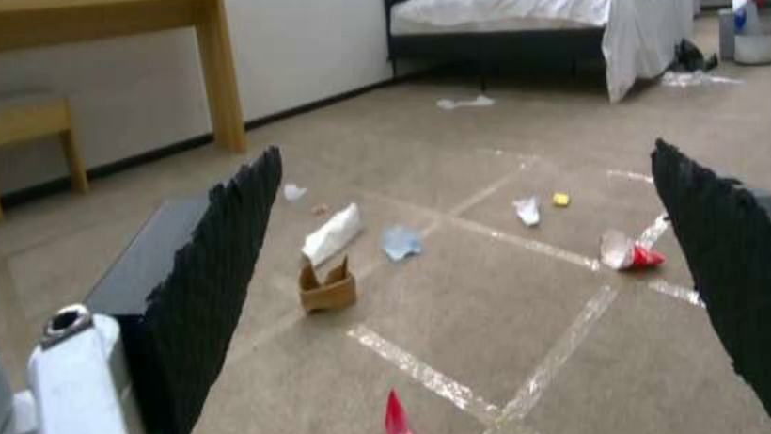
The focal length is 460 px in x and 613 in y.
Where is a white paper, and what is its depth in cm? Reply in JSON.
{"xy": [345, 225], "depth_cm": 147.9}
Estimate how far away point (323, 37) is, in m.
3.384
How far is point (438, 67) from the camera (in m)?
4.124
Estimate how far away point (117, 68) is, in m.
2.485
